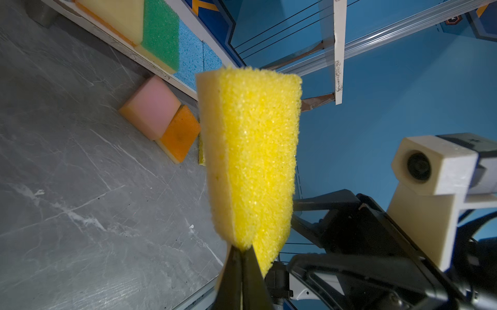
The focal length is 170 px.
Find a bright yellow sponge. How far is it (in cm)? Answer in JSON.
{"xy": [249, 100], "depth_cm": 7.6}
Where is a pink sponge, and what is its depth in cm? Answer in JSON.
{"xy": [149, 110], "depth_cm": 30.7}
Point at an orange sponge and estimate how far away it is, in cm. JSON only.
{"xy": [178, 138], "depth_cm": 36.9}
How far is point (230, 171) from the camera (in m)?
0.08
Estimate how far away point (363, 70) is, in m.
0.75
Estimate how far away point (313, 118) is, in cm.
81.8
